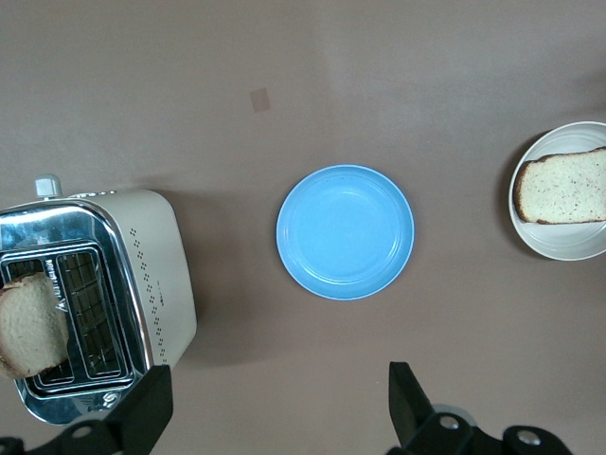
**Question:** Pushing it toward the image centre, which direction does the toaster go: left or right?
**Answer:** right

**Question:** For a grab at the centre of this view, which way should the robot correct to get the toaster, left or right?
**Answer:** left

